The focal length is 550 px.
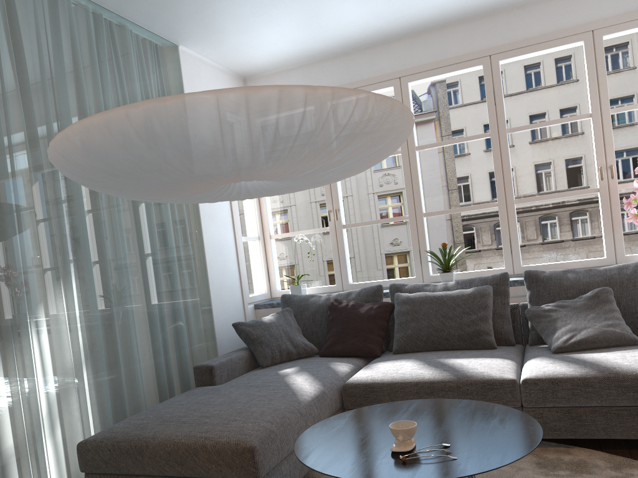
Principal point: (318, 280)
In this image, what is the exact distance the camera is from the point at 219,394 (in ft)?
10.0

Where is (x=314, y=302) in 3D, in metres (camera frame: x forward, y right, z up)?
(4.12, -0.03, -0.16)

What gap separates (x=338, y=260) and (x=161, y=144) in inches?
120

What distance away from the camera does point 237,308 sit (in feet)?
14.5

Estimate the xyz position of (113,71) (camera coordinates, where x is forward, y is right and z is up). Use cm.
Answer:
(335, -125, 127)

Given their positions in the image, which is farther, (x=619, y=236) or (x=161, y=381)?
(x=619, y=236)

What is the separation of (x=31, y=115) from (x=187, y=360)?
5.80 feet

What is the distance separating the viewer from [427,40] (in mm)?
4266

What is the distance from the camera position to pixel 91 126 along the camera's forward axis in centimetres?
171

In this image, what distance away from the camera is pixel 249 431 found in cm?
237

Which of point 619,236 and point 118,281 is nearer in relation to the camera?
point 118,281

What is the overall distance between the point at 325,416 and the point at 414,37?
3.05 m

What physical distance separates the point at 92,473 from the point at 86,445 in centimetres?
14

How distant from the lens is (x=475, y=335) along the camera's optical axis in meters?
3.43

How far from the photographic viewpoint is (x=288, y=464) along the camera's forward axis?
2473 mm

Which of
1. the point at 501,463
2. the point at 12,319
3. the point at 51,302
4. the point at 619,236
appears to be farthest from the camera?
the point at 619,236

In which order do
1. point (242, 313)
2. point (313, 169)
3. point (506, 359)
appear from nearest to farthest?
point (313, 169) < point (506, 359) < point (242, 313)

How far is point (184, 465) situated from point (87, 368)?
95 centimetres

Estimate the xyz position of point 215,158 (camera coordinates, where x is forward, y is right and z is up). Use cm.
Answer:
(181, -34, 40)

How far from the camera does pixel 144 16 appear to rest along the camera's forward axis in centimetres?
351

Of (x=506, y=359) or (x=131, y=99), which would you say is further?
(x=131, y=99)

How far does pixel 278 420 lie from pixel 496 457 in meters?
1.13

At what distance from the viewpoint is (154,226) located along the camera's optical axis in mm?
3565
